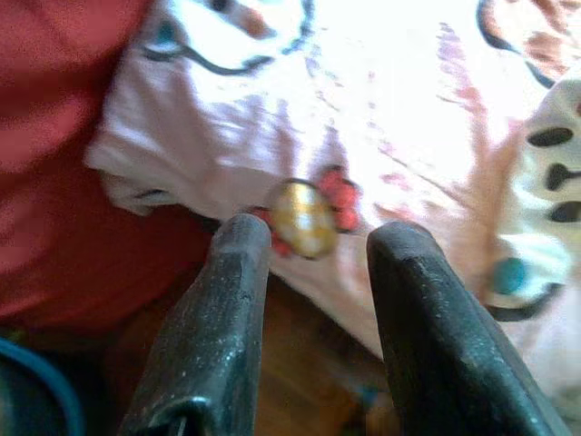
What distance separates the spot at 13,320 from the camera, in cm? 49
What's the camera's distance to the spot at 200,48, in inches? 13
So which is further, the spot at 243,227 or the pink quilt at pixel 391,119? pink quilt at pixel 391,119
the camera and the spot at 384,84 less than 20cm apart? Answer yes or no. no
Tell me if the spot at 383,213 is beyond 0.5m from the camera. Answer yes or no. no
